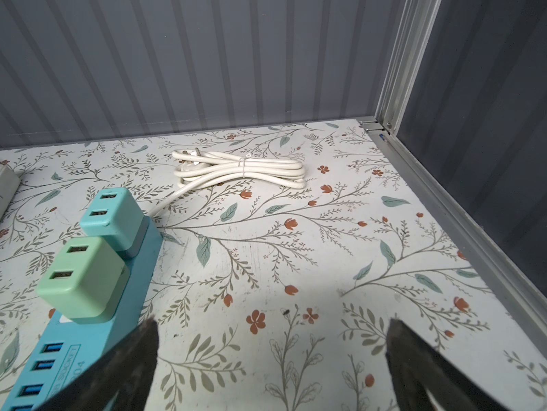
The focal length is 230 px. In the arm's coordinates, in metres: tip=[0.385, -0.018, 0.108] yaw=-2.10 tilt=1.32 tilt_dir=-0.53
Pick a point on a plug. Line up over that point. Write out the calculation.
Plug: at (83, 283)
Where the gripper would land: (272, 393)
Error right in the image: about -0.117 m
Error up in the image: about 0.040 m
Image right, in the arm's axes = (cos(yaw), sin(yaw)) = (cos(-2.10), sin(-2.10)) = (-0.505, -0.863)
Image up, in the arm's axes = (-sin(yaw), cos(yaw)) = (0.863, -0.505)
Move = error right * image right + error up * image up = -0.117 * (-0.505, -0.863) + 0.040 * (0.863, -0.505) = (0.094, 0.081) m
Goal = tip + move = (0.385, -0.018) + (0.094, 0.081) = (0.479, 0.063) m
Distance to move = sqrt(0.094^2 + 0.081^2) = 0.124 m
Lined up already (within 0.02 m)? 0.124 >= 0.02, so no
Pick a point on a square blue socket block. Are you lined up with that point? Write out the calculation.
Square blue socket block: at (112, 219)
Where the gripper would land: (272, 393)
Error right in the image: about -0.121 m
Error up in the image: about 0.088 m
Image right, in the arm's axes = (cos(yaw), sin(yaw)) = (cos(-2.10), sin(-2.10)) = (-0.505, -0.863)
Image up, in the arm's axes = (-sin(yaw), cos(yaw)) = (0.863, -0.505)
Move = error right * image right + error up * image up = -0.121 * (-0.505, -0.863) + 0.088 * (0.863, -0.505) = (0.137, 0.060) m
Goal = tip + move = (0.385, -0.018) + (0.137, 0.060) = (0.522, 0.042) m
Distance to move = sqrt(0.137^2 + 0.060^2) = 0.150 m
Lined up (within 0.02 m)? 0.150 >= 0.02, so no
